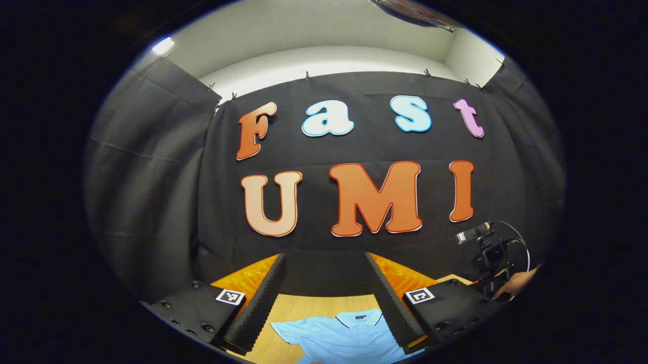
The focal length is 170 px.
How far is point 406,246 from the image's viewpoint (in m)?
0.591

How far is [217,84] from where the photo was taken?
0.977 m

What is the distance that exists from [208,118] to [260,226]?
945 millimetres

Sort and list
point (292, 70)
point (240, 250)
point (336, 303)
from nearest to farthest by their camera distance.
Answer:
1. point (336, 303)
2. point (240, 250)
3. point (292, 70)

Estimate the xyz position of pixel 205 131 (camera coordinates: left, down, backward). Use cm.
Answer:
(80.2, -42.2, -82.1)

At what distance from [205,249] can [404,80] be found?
160.1cm

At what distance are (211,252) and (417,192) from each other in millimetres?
1096

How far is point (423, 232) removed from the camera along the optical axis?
56.5 centimetres

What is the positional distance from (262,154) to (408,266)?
0.922 metres

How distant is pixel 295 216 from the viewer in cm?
66.9

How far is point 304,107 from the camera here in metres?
0.732

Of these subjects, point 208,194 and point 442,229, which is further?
point 208,194

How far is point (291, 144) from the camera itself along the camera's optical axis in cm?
71.3

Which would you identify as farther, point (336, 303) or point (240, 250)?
point (240, 250)

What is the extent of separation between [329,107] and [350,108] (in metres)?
0.102

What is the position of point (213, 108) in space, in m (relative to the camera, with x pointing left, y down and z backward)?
(0.837, -0.669, -0.880)

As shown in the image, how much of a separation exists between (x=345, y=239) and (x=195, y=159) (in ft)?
3.181

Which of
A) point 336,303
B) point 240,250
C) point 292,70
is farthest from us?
point 292,70

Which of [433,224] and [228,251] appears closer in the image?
[433,224]

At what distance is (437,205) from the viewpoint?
22.34 inches

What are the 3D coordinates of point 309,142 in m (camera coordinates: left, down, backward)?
(0.066, -0.223, -0.700)

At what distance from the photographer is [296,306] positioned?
51.8 cm

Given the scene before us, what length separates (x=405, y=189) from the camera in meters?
0.604
